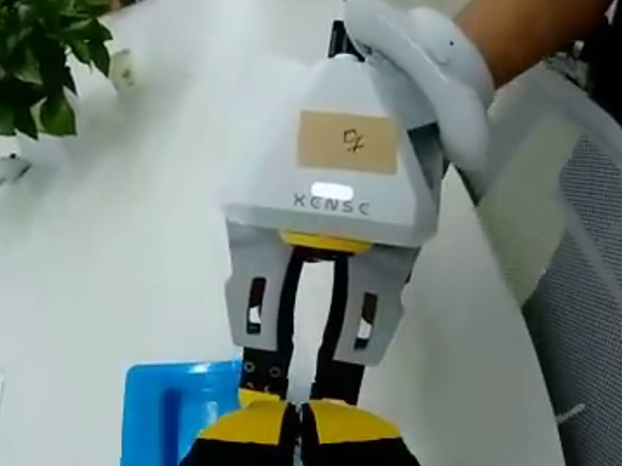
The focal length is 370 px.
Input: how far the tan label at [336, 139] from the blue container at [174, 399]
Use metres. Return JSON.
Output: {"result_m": 0.283}
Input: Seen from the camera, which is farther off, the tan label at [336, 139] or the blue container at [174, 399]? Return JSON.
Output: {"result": "blue container"}
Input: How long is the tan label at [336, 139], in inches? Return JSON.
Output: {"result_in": 1.0}
